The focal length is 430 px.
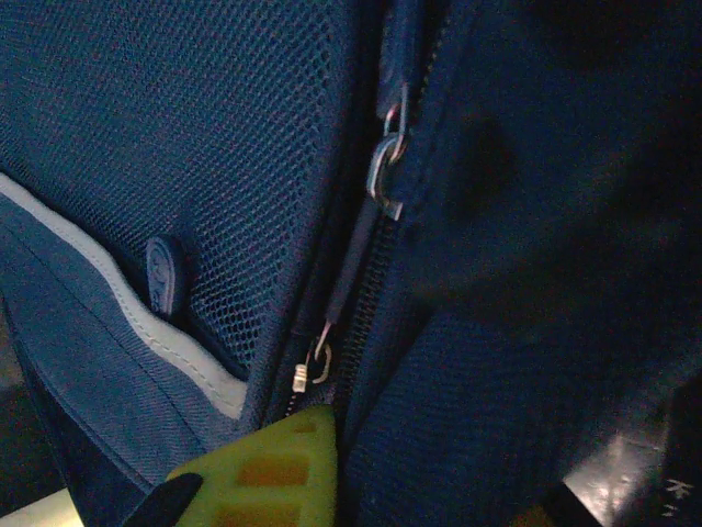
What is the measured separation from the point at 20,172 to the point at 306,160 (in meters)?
0.14

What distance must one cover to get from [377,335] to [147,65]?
0.09 meters

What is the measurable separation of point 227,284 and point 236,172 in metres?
0.03

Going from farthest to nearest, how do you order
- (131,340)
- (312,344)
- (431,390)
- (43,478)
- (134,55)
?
(43,478), (131,340), (134,55), (312,344), (431,390)

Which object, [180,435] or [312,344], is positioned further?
[180,435]

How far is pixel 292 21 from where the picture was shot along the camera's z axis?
0.267ft

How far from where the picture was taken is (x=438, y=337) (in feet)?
0.21

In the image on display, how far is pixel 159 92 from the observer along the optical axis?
0.11 meters

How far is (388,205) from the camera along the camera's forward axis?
2.87 inches

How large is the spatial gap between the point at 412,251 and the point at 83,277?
127 millimetres

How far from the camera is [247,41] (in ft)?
0.29

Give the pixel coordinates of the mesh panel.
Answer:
[188, 165]

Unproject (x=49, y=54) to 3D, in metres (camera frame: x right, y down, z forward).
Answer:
(-0.095, -0.067, 0.133)

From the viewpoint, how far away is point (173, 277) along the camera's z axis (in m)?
0.12

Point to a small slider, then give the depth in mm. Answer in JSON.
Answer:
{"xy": [318, 363], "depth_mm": 89}

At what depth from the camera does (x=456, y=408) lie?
59mm

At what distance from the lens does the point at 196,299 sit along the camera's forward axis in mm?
115

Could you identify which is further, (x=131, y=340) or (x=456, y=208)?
(x=131, y=340)

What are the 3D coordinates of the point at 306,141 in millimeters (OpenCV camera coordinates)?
(-9, -24, 82)
